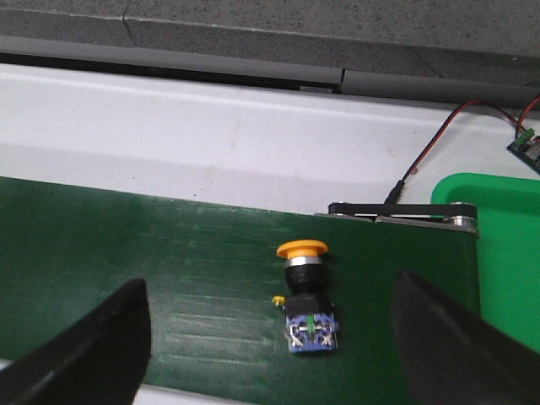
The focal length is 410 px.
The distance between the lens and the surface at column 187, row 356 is 29.6 centimeters.
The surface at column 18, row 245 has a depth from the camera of 33.9 centimeters.
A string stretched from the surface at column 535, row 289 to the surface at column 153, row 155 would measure 39.1 centimeters.
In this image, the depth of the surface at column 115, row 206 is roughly 34.9 centimeters.
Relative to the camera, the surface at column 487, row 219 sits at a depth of 39.9 centimeters.
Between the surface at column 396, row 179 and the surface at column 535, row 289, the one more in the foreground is the surface at column 535, row 289.
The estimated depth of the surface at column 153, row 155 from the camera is 45.5 centimeters.
